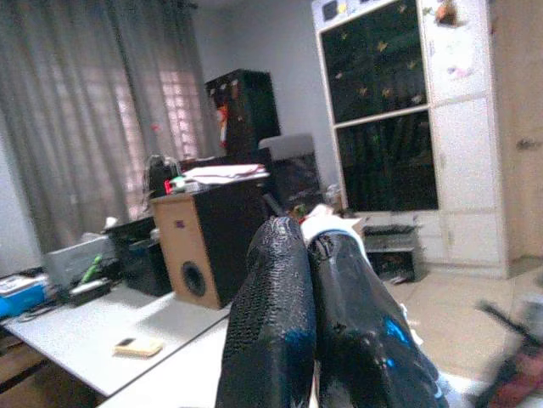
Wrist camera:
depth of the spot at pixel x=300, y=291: 7 cm.
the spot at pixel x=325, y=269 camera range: 7 cm.
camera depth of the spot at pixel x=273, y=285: 7 cm.
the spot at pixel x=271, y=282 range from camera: 7 cm.
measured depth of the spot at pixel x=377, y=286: 7 cm.
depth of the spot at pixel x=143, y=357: 81 cm.
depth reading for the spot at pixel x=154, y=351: 81 cm.
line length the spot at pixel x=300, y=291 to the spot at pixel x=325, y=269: 1 cm.
